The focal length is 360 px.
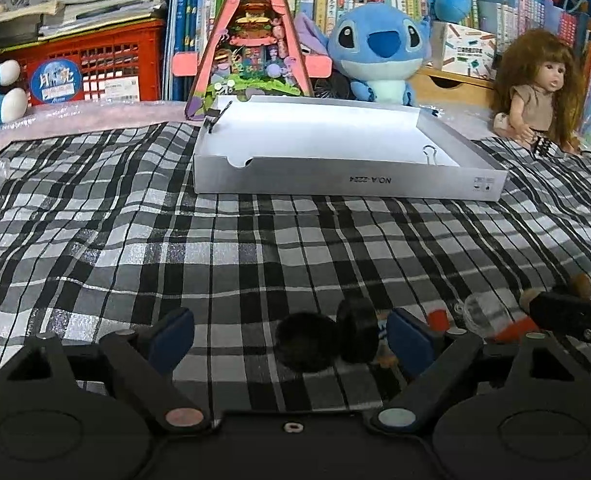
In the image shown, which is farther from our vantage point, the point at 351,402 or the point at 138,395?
the point at 351,402

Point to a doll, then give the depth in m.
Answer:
(538, 89), 0.507 m

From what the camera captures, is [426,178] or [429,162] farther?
[429,162]

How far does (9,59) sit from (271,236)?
0.565 m

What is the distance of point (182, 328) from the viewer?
0.121 meters

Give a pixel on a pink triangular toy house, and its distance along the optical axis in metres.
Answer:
[252,36], 0.431 metres

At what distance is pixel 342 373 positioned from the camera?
0.557 ft

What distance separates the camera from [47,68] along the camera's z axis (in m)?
0.449

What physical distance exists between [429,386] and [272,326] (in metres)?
0.129

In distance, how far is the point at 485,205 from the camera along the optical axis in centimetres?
32.4

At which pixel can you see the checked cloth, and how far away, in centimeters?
(247, 249), 23.5 centimeters

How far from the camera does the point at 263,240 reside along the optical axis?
0.248 metres

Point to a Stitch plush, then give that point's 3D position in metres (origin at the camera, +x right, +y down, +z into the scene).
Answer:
(375, 51), at (0.112, -0.259, 0.443)

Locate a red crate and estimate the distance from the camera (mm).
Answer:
(102, 65), 472 mm

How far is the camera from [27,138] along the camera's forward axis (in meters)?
0.384

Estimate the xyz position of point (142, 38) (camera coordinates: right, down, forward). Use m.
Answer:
(-0.234, -0.306, 0.454)

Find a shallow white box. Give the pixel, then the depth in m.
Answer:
(344,182), 0.300 m

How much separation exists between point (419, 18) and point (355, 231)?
0.549 meters

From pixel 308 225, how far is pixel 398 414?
213 mm

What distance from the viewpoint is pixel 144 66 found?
0.484 metres

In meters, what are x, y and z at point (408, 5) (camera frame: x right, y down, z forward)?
(0.216, -0.440, 0.556)

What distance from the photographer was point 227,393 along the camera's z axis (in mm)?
154

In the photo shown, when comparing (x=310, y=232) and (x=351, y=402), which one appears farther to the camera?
(x=310, y=232)
